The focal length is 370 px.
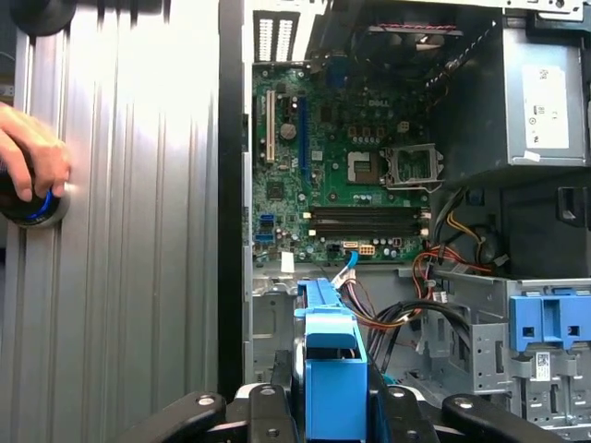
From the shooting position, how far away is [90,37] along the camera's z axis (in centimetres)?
45.3

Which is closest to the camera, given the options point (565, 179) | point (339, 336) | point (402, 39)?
point (339, 336)

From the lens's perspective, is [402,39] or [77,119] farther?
[77,119]

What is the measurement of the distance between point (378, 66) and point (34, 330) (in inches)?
19.70

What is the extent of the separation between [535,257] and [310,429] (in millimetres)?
409

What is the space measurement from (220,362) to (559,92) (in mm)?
385

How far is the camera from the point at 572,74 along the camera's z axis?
33.9cm

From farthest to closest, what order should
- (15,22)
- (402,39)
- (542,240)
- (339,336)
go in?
(15,22), (542,240), (402,39), (339,336)

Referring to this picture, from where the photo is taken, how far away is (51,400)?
424 millimetres

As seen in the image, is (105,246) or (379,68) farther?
(105,246)

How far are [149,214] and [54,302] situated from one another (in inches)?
6.02

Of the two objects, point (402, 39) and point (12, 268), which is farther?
point (12, 268)

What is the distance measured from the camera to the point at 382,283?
469 mm

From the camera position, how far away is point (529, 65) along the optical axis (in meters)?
0.34

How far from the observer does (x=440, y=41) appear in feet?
1.15

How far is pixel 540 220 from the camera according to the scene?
41.2 centimetres

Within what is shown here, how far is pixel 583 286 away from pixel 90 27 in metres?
0.61

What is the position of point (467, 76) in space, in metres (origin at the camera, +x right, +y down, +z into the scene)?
(0.186, -0.162, 0.391)

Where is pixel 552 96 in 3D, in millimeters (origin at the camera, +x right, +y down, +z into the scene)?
(240, -121, 336)

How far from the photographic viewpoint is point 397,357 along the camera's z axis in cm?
46.8

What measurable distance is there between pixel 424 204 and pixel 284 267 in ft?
0.67

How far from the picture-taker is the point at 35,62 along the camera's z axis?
1.463 feet

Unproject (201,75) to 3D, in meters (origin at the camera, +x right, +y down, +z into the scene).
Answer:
(-0.120, -0.193, 0.464)
